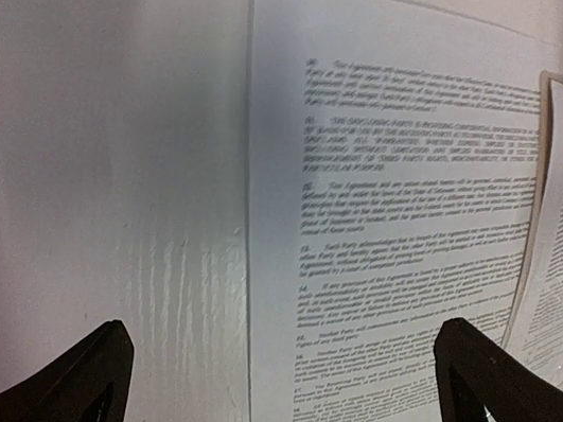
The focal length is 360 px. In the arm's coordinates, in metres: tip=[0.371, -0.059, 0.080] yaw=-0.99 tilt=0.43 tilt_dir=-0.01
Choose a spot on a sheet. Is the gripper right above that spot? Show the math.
Sheet: at (394, 109)
Spot straight below the gripper: (241, 259)
Error right in the image ≈ 0.078 m
Error up in the image ≈ 0.073 m
Image right, in the arm's axes = (cos(yaw), sin(yaw)) = (cos(-0.99), sin(-0.99)) = (0.549, -0.836)
Image up, in the arm's axes = (-sin(yaw), cos(yaw)) = (0.836, 0.549)
Move = error right * image right + error up * image up = 0.078 * (0.549, -0.836) + 0.073 * (0.836, 0.549) = (0.104, -0.025) m
Target = tip + move = (0.371, -0.059) + (0.104, -0.025) = (0.475, -0.084) m
Distance to move = sqrt(0.104^2 + (-0.025)^2) = 0.107 m
Lined up (within 0.02 m)? 0.107 >= 0.02, so no
